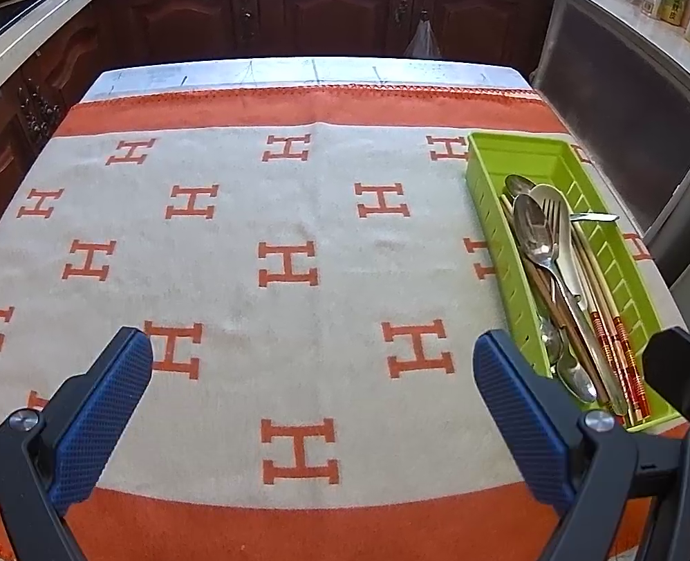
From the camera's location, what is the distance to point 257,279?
322mm

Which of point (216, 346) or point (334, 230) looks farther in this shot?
point (334, 230)

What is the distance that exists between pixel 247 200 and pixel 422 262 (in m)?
0.163

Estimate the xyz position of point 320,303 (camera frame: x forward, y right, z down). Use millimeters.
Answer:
(314, -18, 17)

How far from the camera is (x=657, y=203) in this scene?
0.630 metres

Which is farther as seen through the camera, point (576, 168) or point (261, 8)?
point (261, 8)

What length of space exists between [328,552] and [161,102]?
1.671ft

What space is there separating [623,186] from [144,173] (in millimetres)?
847

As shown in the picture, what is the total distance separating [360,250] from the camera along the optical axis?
1.135ft

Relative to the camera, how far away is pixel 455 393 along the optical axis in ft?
0.910

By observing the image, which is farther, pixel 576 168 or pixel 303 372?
pixel 576 168

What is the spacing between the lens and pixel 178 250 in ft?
1.091

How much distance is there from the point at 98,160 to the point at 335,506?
405mm

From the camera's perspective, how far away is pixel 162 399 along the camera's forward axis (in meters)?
0.258

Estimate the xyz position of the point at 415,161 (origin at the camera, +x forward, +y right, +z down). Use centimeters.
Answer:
(41.7, 7.3, -11.9)

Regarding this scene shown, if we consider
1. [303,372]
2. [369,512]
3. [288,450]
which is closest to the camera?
[369,512]

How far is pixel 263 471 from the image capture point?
238 millimetres

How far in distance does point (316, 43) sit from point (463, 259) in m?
0.776

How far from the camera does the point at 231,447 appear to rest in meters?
0.246

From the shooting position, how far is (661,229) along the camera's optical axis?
24.54 inches

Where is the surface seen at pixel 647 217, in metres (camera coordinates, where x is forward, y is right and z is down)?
(0.659, 0.583, -0.091)

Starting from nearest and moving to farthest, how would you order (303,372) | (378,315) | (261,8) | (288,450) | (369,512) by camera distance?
1. (369,512)
2. (288,450)
3. (303,372)
4. (378,315)
5. (261,8)

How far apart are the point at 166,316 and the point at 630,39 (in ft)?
2.906
